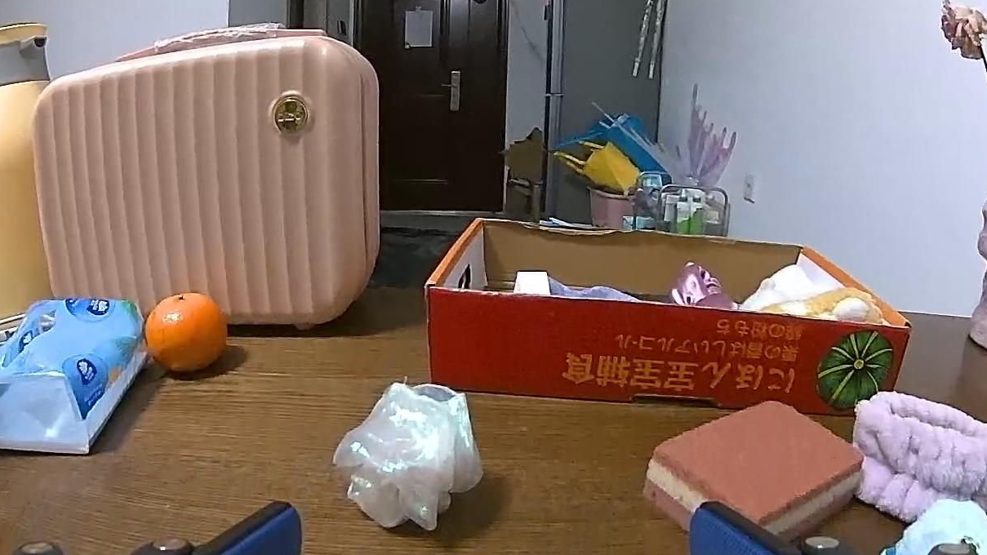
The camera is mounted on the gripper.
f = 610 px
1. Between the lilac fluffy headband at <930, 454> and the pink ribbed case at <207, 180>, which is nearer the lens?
The lilac fluffy headband
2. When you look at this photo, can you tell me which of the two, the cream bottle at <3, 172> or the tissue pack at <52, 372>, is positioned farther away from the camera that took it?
The cream bottle
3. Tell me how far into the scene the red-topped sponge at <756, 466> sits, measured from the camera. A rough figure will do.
27 cm
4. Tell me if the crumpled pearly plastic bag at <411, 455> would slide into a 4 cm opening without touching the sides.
No
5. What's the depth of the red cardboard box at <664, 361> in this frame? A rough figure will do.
38 cm
